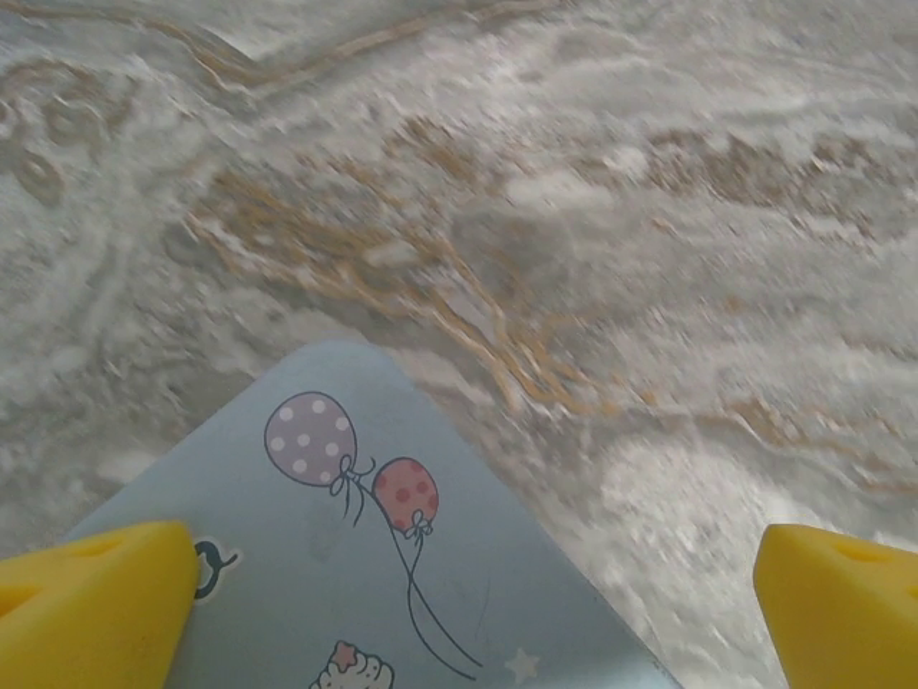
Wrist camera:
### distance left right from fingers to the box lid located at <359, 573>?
19 mm left to line up with the box lid located at <359, 573>.

